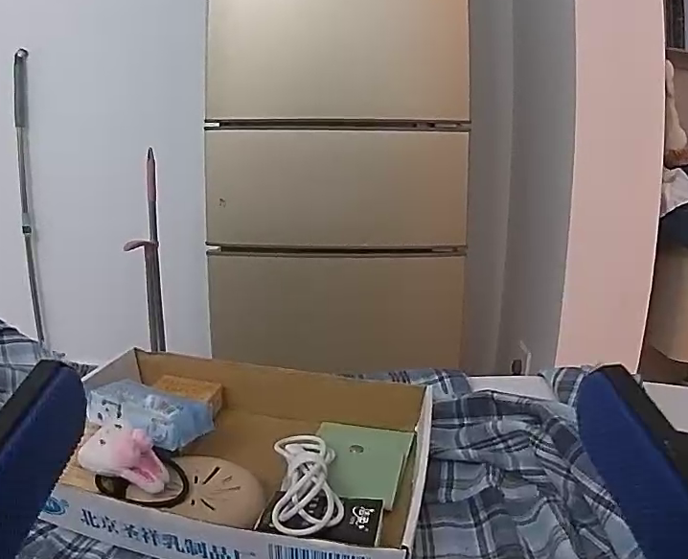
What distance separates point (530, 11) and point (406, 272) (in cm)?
82.6

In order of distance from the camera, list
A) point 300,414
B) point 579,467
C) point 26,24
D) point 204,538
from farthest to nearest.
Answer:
1. point 26,24
2. point 300,414
3. point 579,467
4. point 204,538

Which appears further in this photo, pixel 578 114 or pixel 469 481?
pixel 578 114

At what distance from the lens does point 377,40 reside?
1.071 metres

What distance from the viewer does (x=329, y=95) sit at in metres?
1.096

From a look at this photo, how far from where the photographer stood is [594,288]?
4.221 ft

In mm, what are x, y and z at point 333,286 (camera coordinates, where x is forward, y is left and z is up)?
(1185, 20, -14)

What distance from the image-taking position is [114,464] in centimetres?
30.8

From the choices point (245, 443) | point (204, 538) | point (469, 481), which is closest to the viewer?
point (204, 538)

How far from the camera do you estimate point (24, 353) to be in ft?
1.662

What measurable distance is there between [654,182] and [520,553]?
1176mm

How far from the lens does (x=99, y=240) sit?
168.2 centimetres

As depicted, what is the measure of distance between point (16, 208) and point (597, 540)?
1.835m

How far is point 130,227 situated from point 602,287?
4.286 ft

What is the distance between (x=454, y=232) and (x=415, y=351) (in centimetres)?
26.1

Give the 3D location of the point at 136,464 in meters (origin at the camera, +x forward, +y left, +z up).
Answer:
(0.315, 0.117, -0.110)

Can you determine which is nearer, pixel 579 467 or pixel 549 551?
pixel 549 551

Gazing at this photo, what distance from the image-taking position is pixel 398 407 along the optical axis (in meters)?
0.432

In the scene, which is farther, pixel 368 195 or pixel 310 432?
pixel 368 195

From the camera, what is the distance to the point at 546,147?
4.491 ft

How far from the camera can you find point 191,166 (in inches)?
64.27

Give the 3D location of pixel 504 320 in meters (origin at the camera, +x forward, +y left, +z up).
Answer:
(1.725, -0.479, -0.131)

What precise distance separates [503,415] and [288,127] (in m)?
0.832
